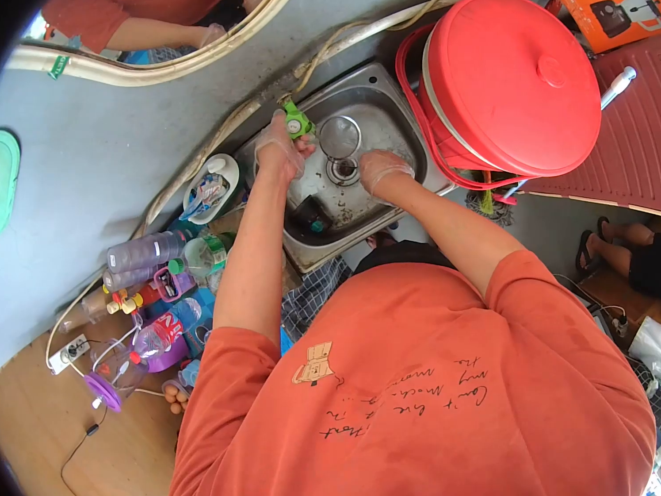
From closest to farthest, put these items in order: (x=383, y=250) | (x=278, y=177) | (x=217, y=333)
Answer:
(x=217, y=333), (x=278, y=177), (x=383, y=250)

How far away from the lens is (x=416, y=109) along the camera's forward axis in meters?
0.527

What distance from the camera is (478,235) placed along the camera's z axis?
32.6 centimetres

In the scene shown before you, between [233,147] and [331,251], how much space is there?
14.73 inches

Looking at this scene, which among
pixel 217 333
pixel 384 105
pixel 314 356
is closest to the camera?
pixel 314 356

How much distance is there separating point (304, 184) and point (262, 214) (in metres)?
0.472

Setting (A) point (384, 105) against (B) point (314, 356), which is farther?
(A) point (384, 105)

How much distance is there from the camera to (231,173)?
0.620 metres

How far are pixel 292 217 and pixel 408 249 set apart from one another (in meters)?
0.357

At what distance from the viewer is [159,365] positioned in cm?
72.5

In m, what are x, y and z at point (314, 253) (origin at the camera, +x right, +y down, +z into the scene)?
(-0.043, 0.014, 0.724)

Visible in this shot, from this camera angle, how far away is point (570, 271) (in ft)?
3.967

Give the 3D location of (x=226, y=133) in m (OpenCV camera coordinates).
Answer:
(-0.224, -0.238, 0.504)

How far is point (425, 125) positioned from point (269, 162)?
357 millimetres

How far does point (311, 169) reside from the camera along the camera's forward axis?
0.831 meters

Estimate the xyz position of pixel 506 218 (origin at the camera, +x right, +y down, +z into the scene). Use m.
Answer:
(0.934, -0.171, 1.237)

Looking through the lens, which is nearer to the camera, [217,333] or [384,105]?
[217,333]

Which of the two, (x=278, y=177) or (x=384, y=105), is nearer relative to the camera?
(x=278, y=177)

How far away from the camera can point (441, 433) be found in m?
0.141

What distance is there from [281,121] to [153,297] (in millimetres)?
679

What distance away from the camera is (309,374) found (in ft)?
0.771

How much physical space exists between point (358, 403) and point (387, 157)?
40.4 cm

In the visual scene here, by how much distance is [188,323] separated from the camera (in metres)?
0.769
